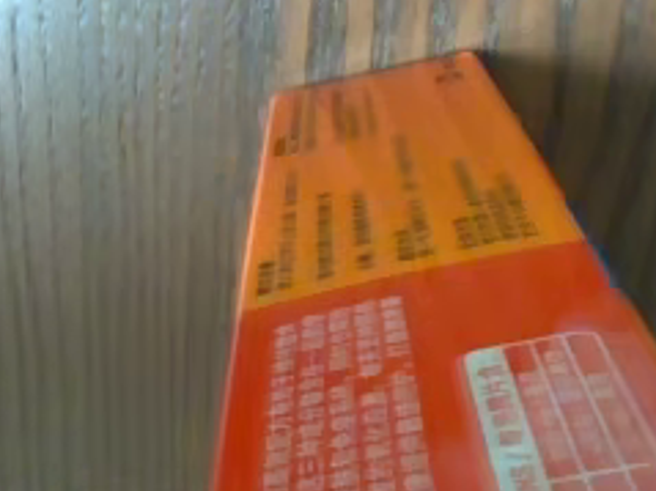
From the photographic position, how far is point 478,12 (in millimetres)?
153

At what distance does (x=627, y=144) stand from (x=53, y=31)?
0.339 feet

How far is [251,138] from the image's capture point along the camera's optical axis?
163mm

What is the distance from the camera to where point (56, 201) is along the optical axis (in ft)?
0.555

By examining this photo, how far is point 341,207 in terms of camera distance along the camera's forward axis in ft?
0.398

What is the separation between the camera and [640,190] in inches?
6.60

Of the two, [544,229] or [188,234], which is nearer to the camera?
[544,229]

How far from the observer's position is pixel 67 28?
0.155 metres

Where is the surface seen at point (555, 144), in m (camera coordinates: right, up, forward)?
(0.043, 0.019, 0.163)

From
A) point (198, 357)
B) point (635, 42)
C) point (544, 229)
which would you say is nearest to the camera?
point (544, 229)

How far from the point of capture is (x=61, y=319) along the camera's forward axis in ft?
0.590

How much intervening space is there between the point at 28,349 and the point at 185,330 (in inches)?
1.21

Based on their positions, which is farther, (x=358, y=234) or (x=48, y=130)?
(x=48, y=130)

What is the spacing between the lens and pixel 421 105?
0.142 m

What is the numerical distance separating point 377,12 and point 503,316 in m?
0.077

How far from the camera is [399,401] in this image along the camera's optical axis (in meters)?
0.087

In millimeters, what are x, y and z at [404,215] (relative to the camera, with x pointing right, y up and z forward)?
(10, 4, 116)

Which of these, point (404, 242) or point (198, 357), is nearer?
point (404, 242)

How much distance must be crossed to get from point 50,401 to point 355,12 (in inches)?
3.94

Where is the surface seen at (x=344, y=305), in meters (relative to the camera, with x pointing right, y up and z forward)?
(0.002, -0.007, 0.102)

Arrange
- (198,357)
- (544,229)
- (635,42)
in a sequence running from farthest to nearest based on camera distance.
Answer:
(198,357) > (635,42) > (544,229)

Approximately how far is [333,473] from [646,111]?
10.9 cm

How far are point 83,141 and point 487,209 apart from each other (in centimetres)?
8.3
